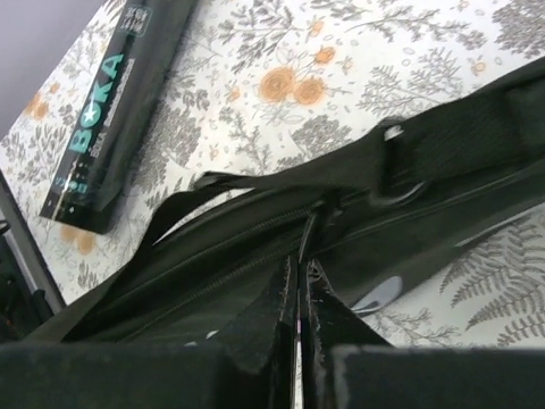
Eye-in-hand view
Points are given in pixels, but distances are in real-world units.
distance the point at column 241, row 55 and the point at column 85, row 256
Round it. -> ~29 cm
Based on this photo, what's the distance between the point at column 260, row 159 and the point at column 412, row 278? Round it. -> ~19 cm
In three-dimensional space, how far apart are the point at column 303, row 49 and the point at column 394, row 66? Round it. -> ~10 cm
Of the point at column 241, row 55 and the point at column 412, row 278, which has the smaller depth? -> The point at column 412, row 278
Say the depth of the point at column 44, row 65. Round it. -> ~72 cm
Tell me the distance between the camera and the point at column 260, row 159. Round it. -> ~43 cm
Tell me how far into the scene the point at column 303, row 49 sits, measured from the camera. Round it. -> ~44 cm
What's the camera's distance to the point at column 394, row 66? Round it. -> ~38 cm
